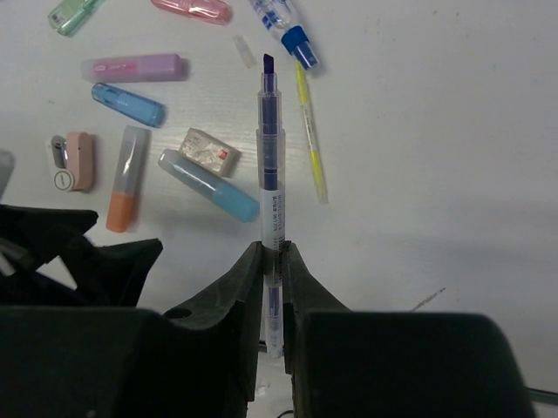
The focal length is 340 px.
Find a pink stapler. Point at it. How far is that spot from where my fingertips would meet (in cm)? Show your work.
Where the fingertips would meet: at (273, 250), depth ≈ 14.9 cm
Pink stapler: at (71, 154), depth ≈ 36.8 cm
Forward = object depth - fingertip depth = 36.8 - 14.9 = 21.9 cm
Right of the fingertips ≈ -22.8 cm
Down from the fingertips ≈ -7.6 cm
Straight-line distance = √(forward² + right² + down²) = √(21.9² + (-22.8)² + (-7.6)²) = 32.5 cm
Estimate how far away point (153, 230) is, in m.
0.38
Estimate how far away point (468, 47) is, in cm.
31.2
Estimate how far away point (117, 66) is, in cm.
35.9
